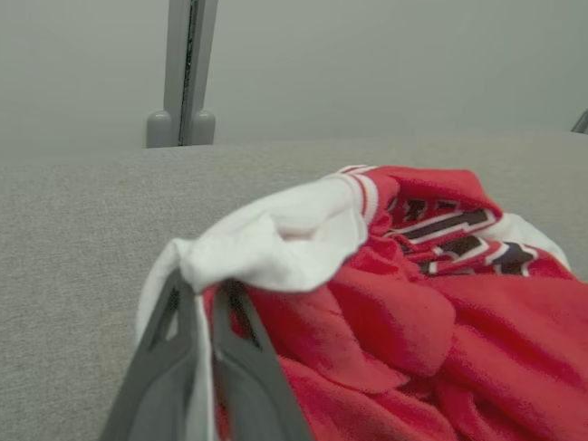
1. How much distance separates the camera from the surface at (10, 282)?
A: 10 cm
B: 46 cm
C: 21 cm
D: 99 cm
C: 21 cm
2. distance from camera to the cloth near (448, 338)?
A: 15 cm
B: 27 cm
A: 15 cm
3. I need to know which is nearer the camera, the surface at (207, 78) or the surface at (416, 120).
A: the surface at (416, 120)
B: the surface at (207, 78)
B: the surface at (207, 78)
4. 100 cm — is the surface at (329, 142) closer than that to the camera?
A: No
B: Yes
B: Yes
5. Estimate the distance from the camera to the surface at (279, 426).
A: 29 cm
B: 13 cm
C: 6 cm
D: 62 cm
C: 6 cm
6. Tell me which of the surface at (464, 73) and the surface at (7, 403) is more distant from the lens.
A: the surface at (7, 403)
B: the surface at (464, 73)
B: the surface at (464, 73)
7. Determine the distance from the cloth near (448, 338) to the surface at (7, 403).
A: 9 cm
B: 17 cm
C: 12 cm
B: 17 cm
